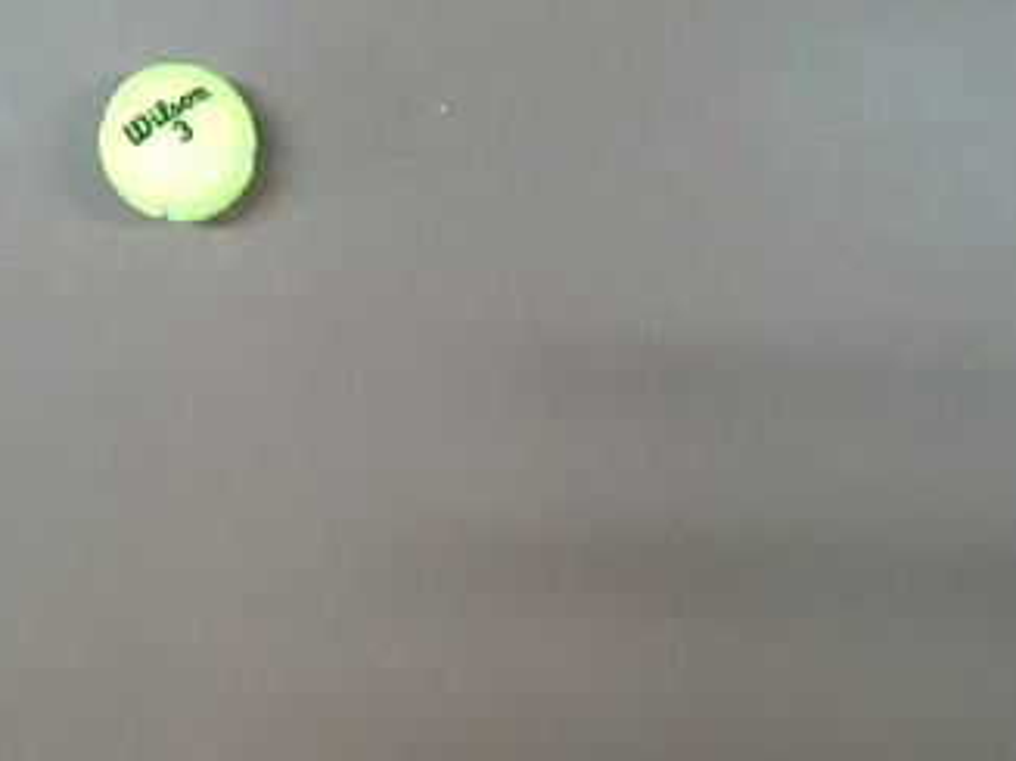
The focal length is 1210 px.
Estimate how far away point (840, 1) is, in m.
0.565
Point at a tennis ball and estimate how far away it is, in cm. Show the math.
Location: (175, 135)
Edges: (178, 63), (178, 222)
Size in pixels = 222 - 63 = 159 px
True size: about 6.7 cm
Depth = focal length * true size / size in pixels = 1210 * 6.7 / 159 = 51.0 cm
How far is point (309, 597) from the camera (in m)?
0.623
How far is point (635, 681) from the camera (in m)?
0.639
